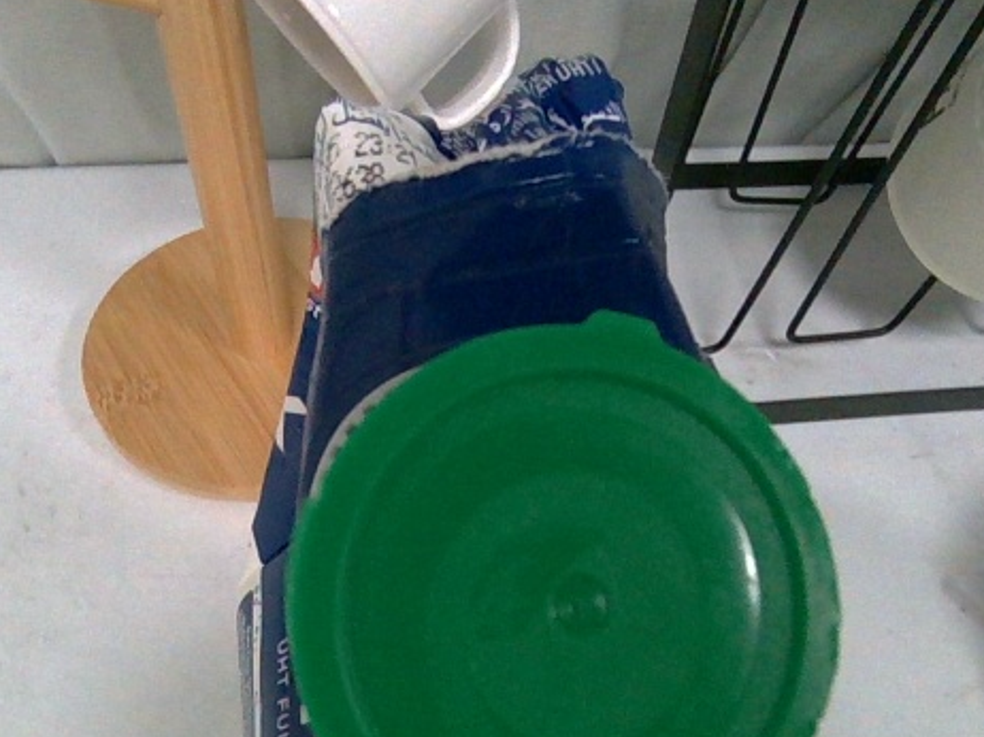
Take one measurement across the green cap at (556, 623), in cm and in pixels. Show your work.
Real size ~ 3.5 cm
Endpoints: (290, 623), (838, 623)
Size in the image = 838 - 290 = 548 px
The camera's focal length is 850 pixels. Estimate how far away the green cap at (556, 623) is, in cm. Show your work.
Depth = focal length * real size / size in the image = 850 * 3.5 / 548 = 5.4 cm
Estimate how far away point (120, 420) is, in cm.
28.1
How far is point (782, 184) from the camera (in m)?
0.369
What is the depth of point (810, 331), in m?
0.324
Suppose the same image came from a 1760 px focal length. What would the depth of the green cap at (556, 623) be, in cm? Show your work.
Depth = focal length * real size / size in the image = 1760 * 3.5 / 548 = 11.2 cm
